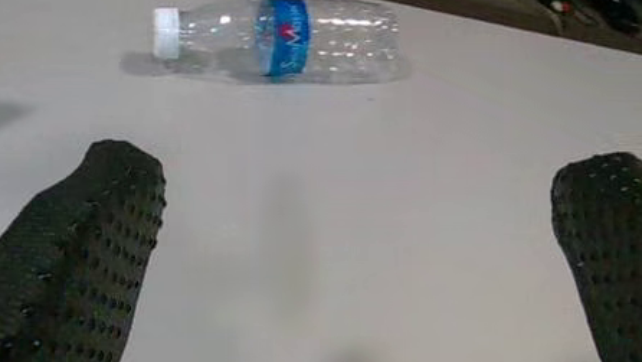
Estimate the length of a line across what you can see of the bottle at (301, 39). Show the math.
Real size ≈ 15.7 cm
Edges: (154, 35), (397, 43)
Size in the image = √((397 - 154)² + (43 - 35)²) = 243 px
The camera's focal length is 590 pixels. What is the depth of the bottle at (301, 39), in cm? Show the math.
Depth = focal length · real size / size in the image = 590 · 15.7 / 243 = 38.1 cm
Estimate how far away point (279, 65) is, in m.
0.363
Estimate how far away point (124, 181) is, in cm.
8.4
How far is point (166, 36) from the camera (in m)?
0.337
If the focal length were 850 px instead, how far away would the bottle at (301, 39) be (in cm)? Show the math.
Depth = focal length · real size / size in the image = 850 · 15.7 / 243 = 54.9 cm
